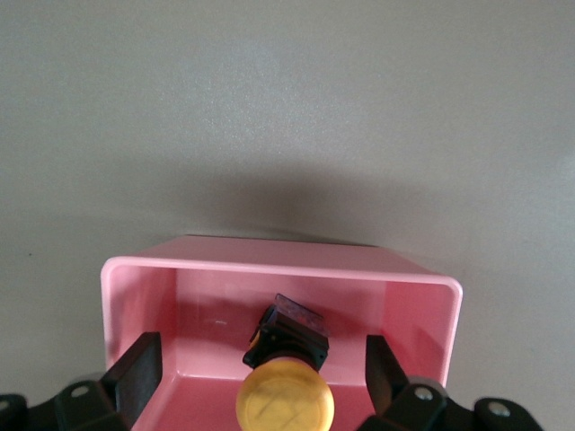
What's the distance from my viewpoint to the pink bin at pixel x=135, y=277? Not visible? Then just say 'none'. 15.5 centimetres.
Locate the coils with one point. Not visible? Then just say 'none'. none
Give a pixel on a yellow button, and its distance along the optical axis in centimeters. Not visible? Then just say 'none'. x=285, y=405, 13.4 centimetres
